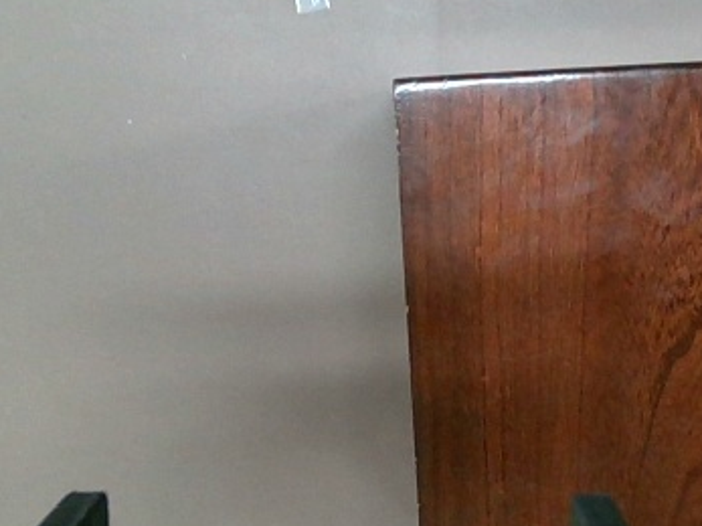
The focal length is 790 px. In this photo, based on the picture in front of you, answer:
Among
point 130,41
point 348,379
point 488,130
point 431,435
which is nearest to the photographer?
point 488,130

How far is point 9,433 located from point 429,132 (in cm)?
45.3

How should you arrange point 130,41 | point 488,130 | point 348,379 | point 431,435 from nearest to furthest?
point 488,130 < point 431,435 < point 130,41 < point 348,379

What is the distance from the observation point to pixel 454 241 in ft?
1.253

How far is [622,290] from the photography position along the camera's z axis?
38.3 cm

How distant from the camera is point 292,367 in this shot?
2.025 feet

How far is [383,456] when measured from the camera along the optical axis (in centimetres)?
62.7

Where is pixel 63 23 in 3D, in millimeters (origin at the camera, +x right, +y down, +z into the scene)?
(-211, -177, 577)

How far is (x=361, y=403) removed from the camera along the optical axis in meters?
0.620

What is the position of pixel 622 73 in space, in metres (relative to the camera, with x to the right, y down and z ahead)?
(0.130, -0.090, 0.364)

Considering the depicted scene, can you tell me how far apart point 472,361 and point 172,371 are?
30.6 cm

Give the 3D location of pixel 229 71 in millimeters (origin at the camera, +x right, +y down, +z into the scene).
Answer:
(-89, -142, 577)

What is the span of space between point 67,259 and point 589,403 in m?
0.407

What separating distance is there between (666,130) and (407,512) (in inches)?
15.35

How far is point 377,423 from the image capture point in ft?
2.042

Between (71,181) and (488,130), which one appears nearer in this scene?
(488,130)

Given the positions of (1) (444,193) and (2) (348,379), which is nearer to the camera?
(1) (444,193)

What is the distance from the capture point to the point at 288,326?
61.1 centimetres

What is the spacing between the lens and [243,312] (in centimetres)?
61.1

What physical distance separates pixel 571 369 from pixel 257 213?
28.8cm

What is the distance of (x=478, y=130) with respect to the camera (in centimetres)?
37.1

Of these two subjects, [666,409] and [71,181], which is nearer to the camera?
[666,409]

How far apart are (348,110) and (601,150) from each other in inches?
9.78
